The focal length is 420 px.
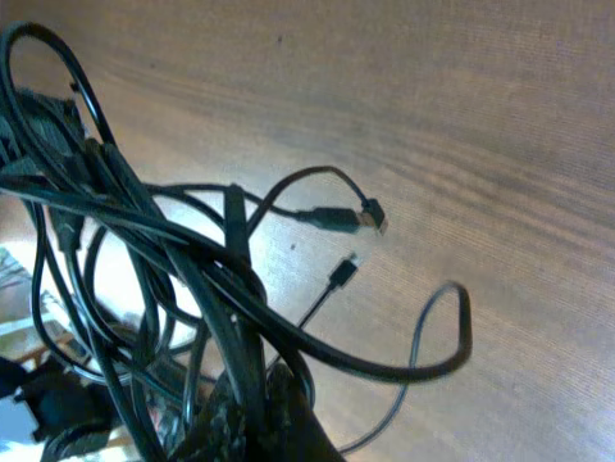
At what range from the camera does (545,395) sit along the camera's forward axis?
0.958ft

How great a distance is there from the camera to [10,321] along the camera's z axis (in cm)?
227.2

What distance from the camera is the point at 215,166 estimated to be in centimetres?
42.9

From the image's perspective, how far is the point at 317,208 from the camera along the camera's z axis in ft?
1.19

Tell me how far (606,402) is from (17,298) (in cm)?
281.9

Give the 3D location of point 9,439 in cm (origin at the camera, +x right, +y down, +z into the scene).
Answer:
(-27.1, 19.0, 35.1)

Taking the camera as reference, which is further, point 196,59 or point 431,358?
point 196,59

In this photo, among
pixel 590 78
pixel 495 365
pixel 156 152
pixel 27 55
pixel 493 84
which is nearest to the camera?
pixel 590 78

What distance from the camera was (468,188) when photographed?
0.30m

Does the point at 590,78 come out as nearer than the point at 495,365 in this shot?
Yes

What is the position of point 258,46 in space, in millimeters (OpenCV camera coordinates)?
(-46, -171, 382)

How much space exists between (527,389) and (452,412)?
0.188ft

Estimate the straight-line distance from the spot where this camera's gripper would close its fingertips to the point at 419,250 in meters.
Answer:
0.25

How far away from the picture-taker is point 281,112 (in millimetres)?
378

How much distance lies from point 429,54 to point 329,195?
13.0cm

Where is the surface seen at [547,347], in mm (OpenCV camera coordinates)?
(156, 76, 287)

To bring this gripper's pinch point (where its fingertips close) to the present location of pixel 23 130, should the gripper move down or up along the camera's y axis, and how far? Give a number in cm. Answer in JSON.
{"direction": "up", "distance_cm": 6.7}

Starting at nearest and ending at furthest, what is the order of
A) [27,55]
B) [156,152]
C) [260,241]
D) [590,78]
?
[590,78], [260,241], [156,152], [27,55]

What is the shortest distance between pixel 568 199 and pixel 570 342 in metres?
0.09

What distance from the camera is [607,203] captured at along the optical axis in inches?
10.31

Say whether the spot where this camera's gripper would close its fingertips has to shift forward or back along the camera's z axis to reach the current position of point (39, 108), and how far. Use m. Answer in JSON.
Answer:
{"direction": "forward", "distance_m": 0.053}

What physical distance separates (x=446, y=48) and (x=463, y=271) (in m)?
0.16

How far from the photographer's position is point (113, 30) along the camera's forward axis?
1.629 feet

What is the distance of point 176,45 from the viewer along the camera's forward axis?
44.0cm

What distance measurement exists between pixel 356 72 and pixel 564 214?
0.18 meters

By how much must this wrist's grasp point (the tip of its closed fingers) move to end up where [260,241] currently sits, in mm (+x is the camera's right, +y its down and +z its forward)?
(-37, -24, 315)

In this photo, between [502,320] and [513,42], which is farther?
[502,320]
